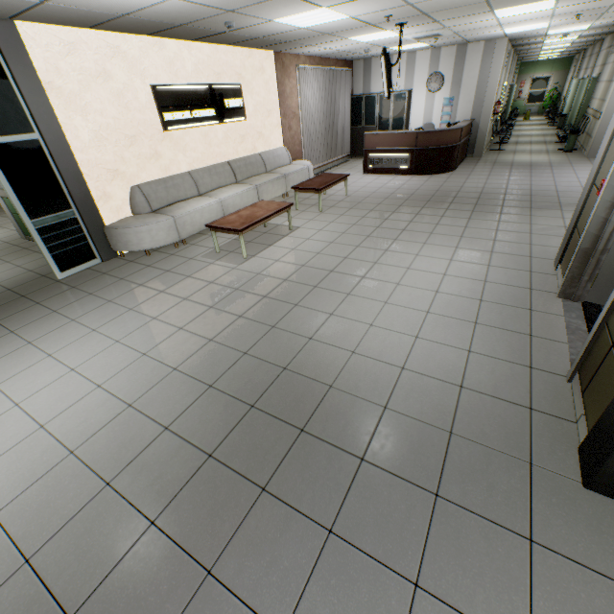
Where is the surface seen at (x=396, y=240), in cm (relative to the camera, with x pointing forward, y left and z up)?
(539, -157, 117)

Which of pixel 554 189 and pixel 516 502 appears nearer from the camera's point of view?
pixel 516 502

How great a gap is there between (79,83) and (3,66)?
34.5 inches

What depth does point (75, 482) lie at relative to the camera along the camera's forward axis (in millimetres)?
2197

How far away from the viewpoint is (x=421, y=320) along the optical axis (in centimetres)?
344

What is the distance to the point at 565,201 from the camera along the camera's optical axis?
6387 millimetres

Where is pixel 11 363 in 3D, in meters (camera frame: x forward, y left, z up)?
(3.37, 3.25, -0.62)

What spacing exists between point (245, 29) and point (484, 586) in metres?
7.73

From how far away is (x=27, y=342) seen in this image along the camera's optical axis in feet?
12.1

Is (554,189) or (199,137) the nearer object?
(199,137)

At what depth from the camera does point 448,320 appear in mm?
3400

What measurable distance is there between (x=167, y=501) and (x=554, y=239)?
20.3 feet

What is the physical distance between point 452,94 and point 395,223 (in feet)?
26.0

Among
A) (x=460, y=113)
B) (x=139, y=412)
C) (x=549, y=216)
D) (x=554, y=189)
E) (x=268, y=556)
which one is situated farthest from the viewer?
(x=460, y=113)

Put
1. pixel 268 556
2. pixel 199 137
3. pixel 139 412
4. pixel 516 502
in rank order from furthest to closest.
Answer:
1. pixel 199 137
2. pixel 139 412
3. pixel 516 502
4. pixel 268 556

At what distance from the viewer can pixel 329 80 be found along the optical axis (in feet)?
33.9

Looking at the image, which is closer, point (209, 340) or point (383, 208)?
point (209, 340)

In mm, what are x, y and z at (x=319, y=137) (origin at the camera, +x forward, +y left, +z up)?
(10578, -446, 5834)

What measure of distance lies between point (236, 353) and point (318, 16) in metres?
5.70

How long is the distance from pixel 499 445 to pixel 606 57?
15699 mm

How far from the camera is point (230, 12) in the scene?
4457mm

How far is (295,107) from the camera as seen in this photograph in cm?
927

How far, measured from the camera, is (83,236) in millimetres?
5285
